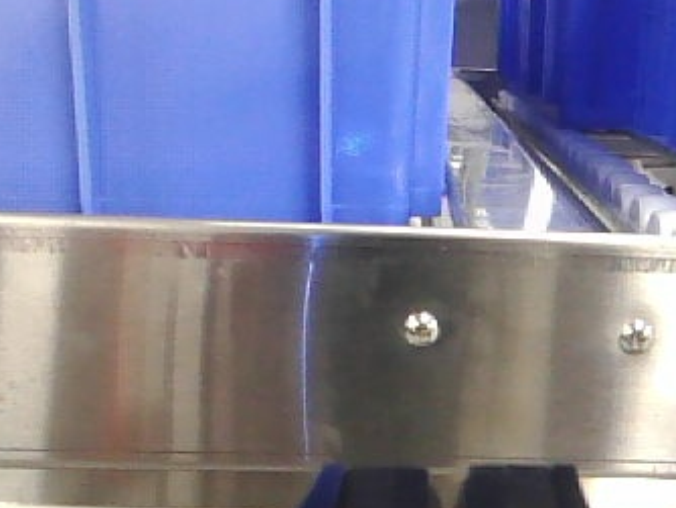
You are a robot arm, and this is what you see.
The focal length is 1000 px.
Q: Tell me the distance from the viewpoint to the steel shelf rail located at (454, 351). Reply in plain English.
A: It's roughly 25.7 cm from the lens.
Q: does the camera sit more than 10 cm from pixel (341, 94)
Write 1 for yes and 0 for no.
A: 1
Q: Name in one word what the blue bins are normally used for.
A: Storage
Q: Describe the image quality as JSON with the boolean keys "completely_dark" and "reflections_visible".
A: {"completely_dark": false, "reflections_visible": true}
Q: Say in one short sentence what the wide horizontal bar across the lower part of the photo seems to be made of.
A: It seems to be made of shiny metal, probably stainless steel.
